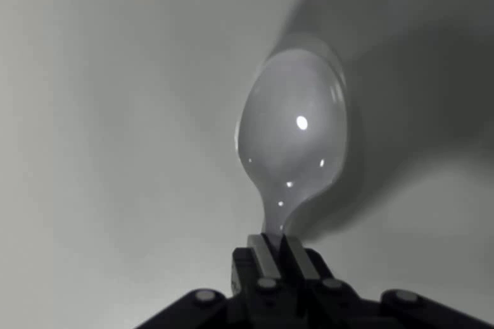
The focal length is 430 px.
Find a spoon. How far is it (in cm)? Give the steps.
Position in the image: (292, 126)
Endpoints: (291, 35), (291, 216)
Size in the image = 216 − 35 = 181 px
Actual size ≈ 6.6 cm
Distance = focal length × actual size / size in the image = 430 × 6.6 / 181 = 15.7 cm
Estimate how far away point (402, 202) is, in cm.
15.6
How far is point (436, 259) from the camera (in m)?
0.159
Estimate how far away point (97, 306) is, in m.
0.232
